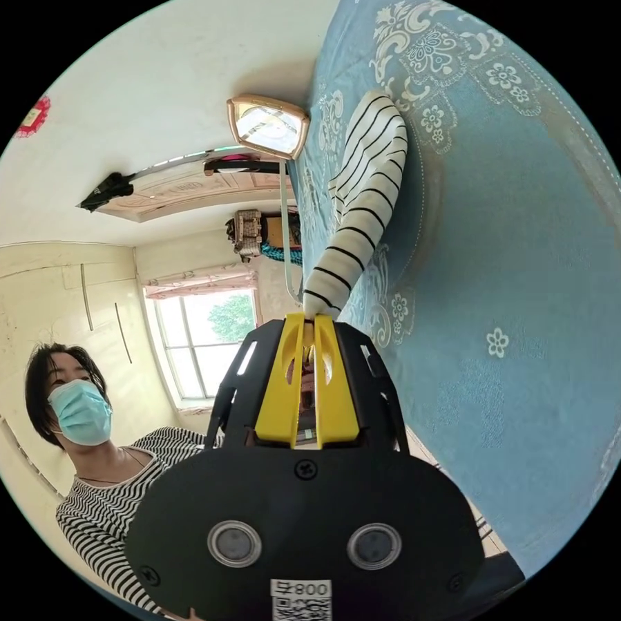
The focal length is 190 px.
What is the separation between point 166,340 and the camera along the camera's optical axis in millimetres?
3851

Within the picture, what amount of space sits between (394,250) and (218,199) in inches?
107.13

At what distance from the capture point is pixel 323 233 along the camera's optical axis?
774 mm

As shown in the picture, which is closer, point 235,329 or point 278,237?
point 278,237

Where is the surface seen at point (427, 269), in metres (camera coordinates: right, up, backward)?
(0.167, 0.061, -0.245)

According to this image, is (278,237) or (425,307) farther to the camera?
(278,237)

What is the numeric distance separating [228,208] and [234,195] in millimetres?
315

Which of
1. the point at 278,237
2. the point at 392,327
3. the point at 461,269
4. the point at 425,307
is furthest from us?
the point at 278,237

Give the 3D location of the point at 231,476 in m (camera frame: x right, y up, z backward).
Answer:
(-0.022, -0.046, -0.039)

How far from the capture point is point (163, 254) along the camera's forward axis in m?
3.28

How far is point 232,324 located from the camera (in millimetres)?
4068

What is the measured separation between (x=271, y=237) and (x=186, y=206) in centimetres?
137.6

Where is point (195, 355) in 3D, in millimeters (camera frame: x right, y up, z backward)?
(-2788, -1056, -4117)

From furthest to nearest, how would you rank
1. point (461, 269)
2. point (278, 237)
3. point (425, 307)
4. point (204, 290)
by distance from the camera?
point (204, 290)
point (278, 237)
point (425, 307)
point (461, 269)

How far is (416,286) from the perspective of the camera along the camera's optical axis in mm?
272

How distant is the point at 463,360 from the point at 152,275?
15.816 feet

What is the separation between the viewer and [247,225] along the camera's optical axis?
266.4 centimetres

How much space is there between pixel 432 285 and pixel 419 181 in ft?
0.52

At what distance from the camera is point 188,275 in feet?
11.33

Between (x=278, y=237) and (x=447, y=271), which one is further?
(x=278, y=237)

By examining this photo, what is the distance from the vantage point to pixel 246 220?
104.27 inches

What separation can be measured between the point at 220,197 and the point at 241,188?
0.35 meters

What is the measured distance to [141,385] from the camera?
9.993 ft
